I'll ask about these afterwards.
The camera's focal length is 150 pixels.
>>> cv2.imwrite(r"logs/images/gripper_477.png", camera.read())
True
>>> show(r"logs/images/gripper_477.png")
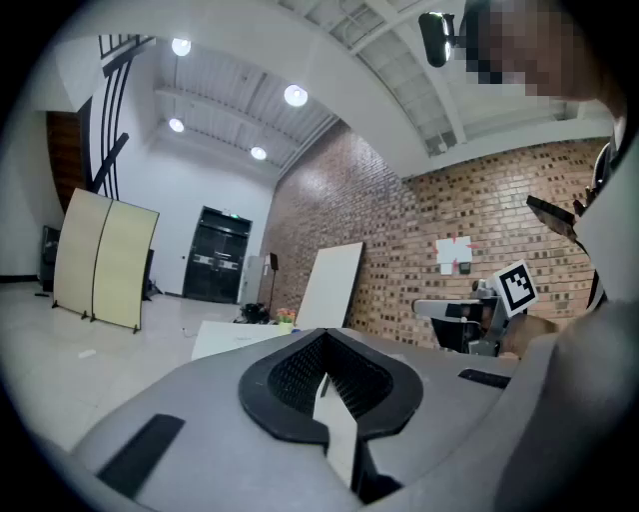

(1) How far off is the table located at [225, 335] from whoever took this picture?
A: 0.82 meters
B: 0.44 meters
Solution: A
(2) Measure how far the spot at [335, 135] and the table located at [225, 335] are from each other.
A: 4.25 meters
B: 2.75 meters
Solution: A
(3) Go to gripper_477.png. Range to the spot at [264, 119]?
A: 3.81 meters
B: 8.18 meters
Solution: A
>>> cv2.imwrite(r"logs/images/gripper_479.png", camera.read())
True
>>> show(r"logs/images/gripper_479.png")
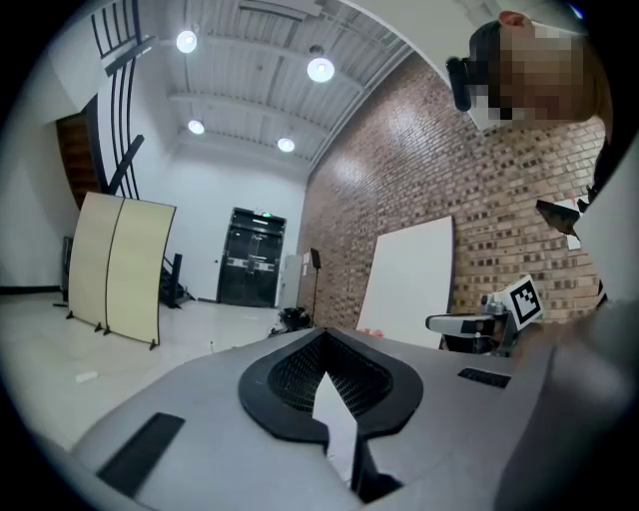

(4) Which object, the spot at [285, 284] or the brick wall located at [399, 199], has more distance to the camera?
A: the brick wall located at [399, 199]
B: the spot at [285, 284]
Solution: B
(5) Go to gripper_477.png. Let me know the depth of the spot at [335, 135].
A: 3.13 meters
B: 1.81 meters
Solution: A
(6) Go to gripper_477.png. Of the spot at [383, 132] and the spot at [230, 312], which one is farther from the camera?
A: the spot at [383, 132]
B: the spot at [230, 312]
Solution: B
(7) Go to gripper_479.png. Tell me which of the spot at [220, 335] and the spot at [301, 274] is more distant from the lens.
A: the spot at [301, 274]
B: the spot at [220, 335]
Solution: A
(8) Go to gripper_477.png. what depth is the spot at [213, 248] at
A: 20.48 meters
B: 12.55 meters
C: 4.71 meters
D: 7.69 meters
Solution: C
